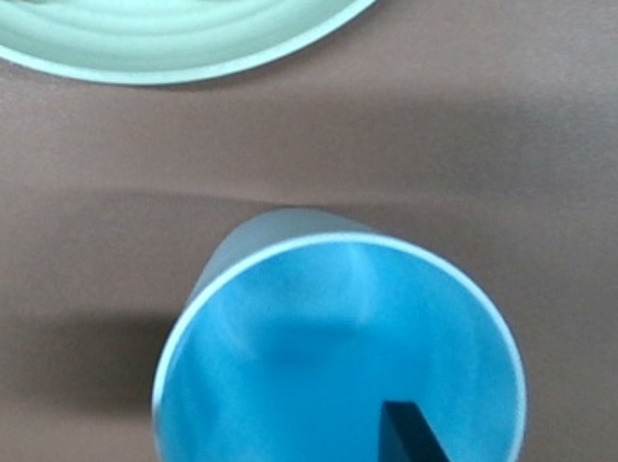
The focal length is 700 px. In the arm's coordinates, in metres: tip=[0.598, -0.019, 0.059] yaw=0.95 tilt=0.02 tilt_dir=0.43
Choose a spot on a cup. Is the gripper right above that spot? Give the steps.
Cup: at (318, 317)
Going straight down, the gripper lands at: (173, 438)
Gap right in the picture ≈ 0.044 m
Gap up in the picture ≈ 0.008 m
Picture right, in the arm's axes = (cos(yaw), sin(yaw)) = (cos(0.95), sin(0.95)) = (0.582, 0.813)
Picture up, in the arm's axes = (-sin(yaw), cos(yaw)) = (-0.813, 0.582)
Move = gap right · picture right + gap up · picture up = 0.044 · (0.582, 0.813) + 0.008 · (-0.813, 0.582) = (0.019, 0.040) m
New position = tip + move = (0.598, -0.019) + (0.019, 0.040) = (0.617, 0.021) m
Length of the move = √(0.019² + 0.040²) = 0.044 m
Lined up (within 0.02 m)? 0.044 ≥ 0.02, so no
